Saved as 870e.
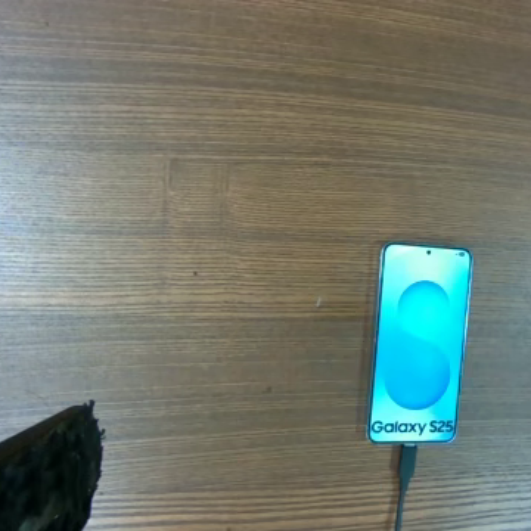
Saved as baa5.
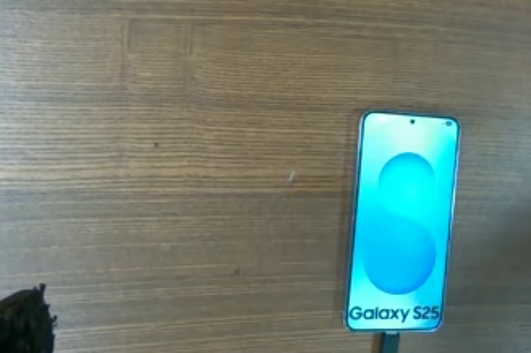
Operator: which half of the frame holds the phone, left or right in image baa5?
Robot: right
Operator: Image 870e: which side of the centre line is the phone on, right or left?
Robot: right
